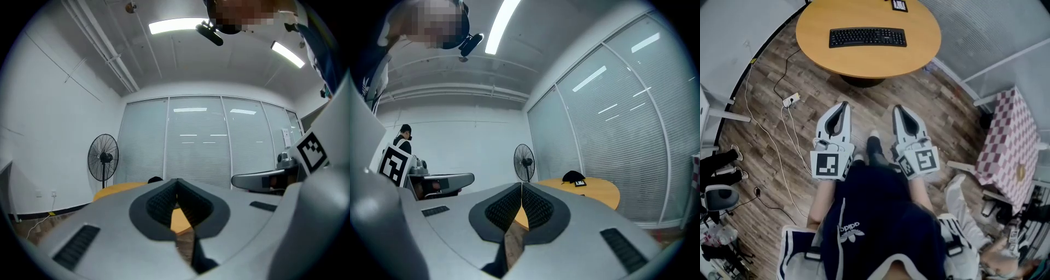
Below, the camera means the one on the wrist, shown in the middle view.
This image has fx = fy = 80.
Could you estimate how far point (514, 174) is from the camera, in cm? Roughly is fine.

Roughly 177 cm from the viewpoint.

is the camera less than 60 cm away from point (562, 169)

nope

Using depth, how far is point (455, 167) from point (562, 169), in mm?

Roughly 1959 mm.

